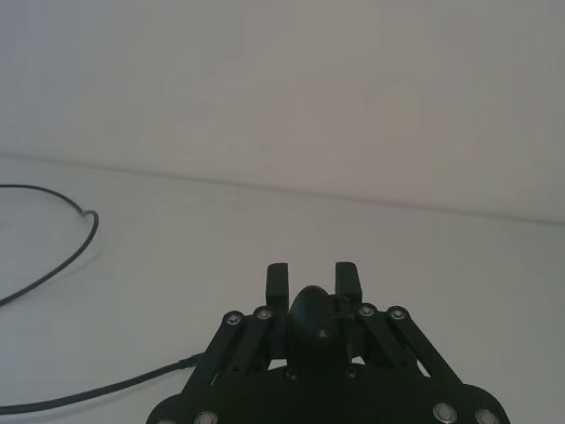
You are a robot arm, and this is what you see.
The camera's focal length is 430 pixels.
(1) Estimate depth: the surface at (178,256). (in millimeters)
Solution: It's about 504 millimeters away.
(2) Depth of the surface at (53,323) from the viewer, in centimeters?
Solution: Approximately 41.1 centimeters.
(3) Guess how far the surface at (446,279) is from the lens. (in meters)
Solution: Roughly 0.457 meters.
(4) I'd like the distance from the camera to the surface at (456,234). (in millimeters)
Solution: 543 millimeters, roughly.
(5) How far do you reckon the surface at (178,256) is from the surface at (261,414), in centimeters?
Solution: 41.3 centimeters
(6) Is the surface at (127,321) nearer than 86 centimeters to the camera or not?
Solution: Yes
